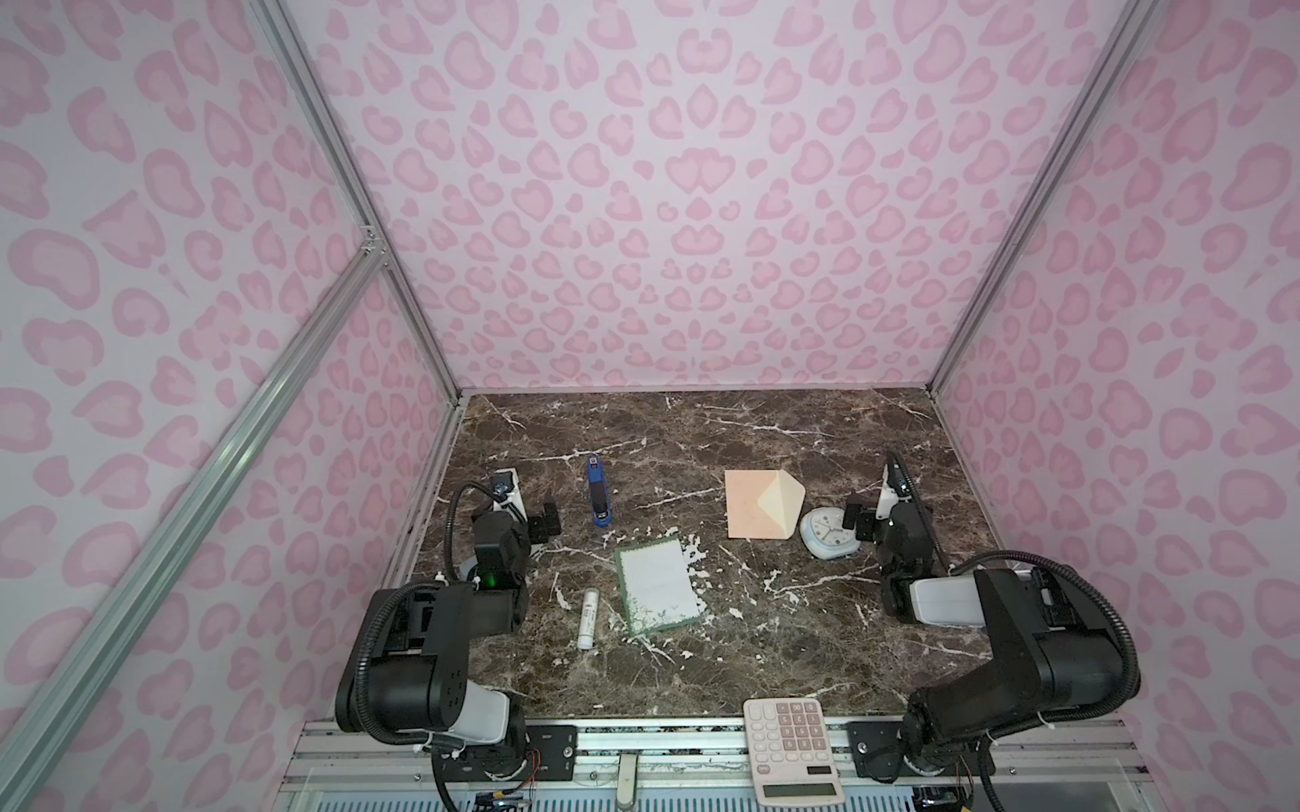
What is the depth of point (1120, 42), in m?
0.721
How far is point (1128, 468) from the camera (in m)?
0.769
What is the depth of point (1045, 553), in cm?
93.1
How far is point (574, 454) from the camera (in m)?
1.111
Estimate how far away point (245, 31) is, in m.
0.679
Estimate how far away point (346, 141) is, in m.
0.833
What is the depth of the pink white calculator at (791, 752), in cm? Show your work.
Edges: (750, 757), (832, 747)
Actual size ≈ 12.1 cm
Apparent size = √((832 - 750)² + (757 - 747)²) = 83 px
Focal length ≈ 510 px
Distance from the camera = focal length · actual size / apparent size = 510 · 12.1 / 83 = 74.3 cm
